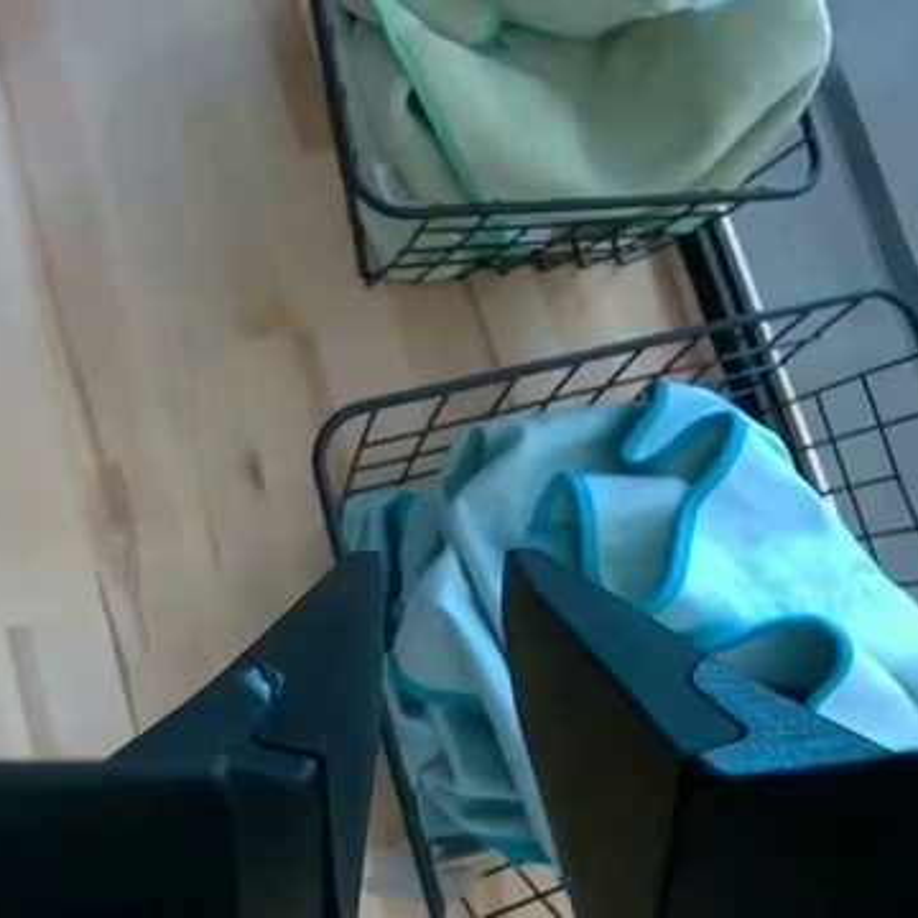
How far should you strafe to line up with the cloth at x=656, y=488 in cm?
Best guess: 9.5 cm right.

remaining end effector advance to the cloth at x=656, y=488 in cm?
Estimated 20.1 cm.

